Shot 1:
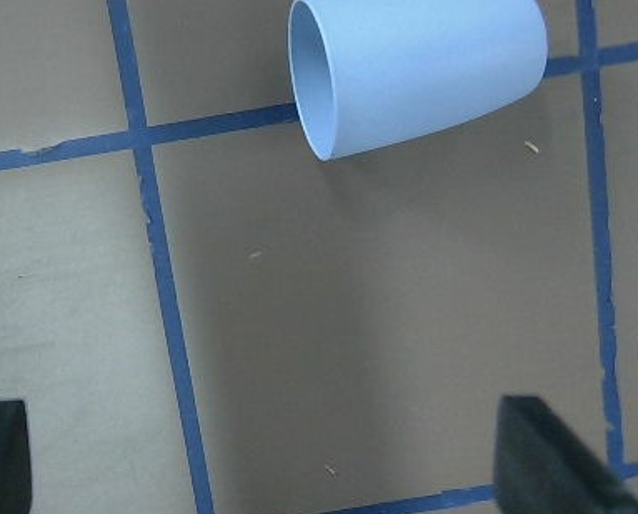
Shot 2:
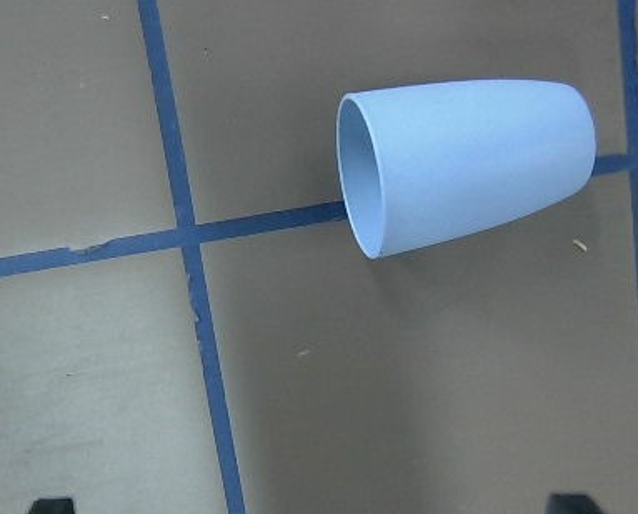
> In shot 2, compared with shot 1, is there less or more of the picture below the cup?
less
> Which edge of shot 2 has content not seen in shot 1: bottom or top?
top
